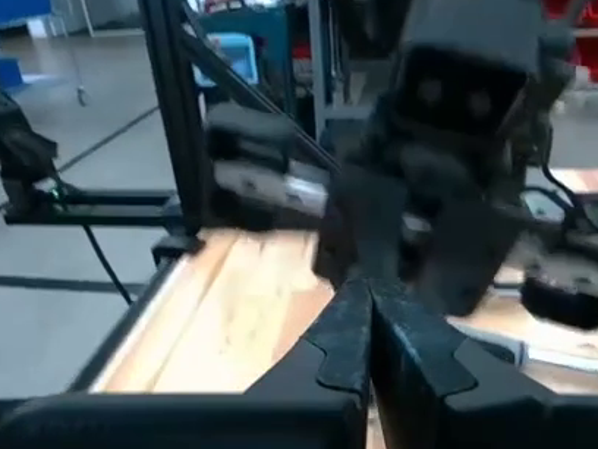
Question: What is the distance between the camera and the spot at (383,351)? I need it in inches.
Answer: roughly 3.3 in

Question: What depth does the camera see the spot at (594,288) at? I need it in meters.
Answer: roughly 0.184 m

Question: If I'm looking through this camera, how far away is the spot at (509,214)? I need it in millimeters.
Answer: roughly 164 mm

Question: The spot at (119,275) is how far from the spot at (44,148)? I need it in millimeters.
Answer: roughly 1416 mm

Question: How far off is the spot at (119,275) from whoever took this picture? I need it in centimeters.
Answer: roughly 194.5 cm

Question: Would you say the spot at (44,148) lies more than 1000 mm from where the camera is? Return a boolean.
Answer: false

